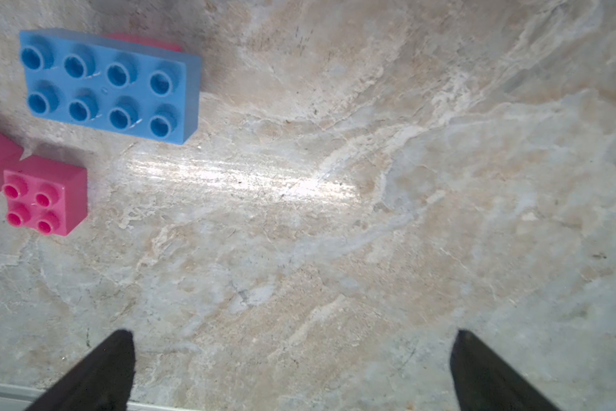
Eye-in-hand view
### What's the approach distance from the fingertips to the square pink plastic brick at (44, 184)? A rough figure will do.
around 8 centimeters

### How would the gripper need to translate, in its own coordinates, for its tips to touch the blue lego brick at (99, 82)? A rough figure will do.
8 centimeters left, 6 centimeters up, 6 centimeters forward

### Operator check: the square pink plastic brick at (44, 184) left or right of TCP?
left

